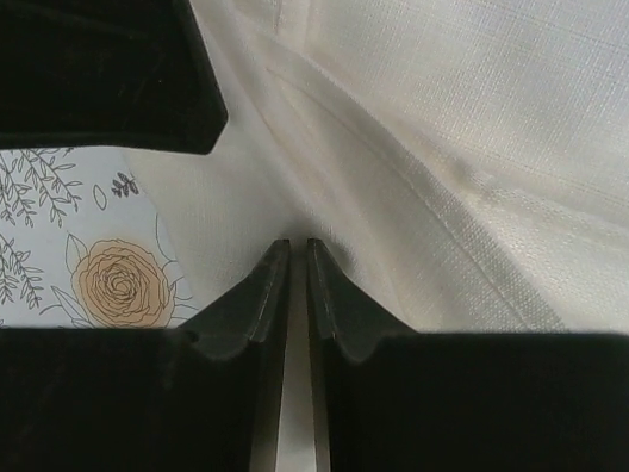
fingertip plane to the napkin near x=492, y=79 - 2.9 centimeters.
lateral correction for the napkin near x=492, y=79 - Right.
